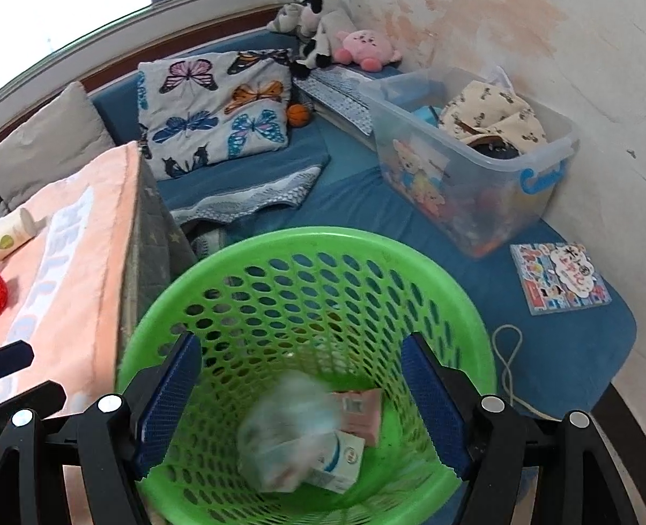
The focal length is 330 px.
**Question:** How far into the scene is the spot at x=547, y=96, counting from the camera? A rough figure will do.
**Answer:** Roughly 516 millimetres

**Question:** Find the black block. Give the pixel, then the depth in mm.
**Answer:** Not visible

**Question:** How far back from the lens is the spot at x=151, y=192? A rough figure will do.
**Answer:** Roughly 485 millimetres

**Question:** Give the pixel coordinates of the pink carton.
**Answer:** x=360, y=412

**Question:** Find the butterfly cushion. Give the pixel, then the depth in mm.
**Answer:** x=218, y=108, 1030 millimetres

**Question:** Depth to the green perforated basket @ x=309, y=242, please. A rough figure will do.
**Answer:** Roughly 302 millimetres

